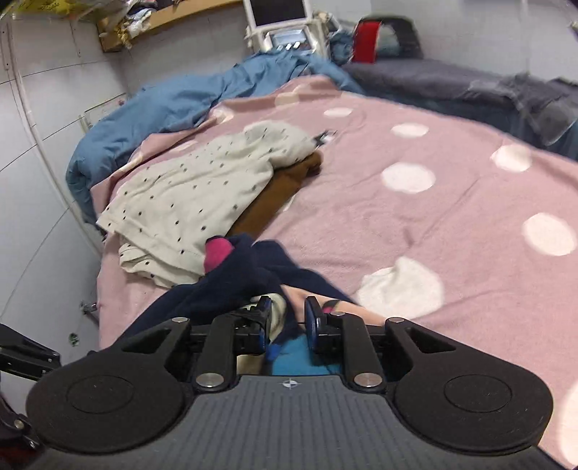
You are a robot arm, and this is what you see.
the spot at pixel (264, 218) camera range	293 mm
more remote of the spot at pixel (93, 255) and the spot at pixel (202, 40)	The spot at pixel (202, 40)
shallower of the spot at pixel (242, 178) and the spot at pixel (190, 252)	The spot at pixel (190, 252)
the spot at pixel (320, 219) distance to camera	286 mm
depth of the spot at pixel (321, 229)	273 mm
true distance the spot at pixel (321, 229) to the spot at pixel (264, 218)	64 mm
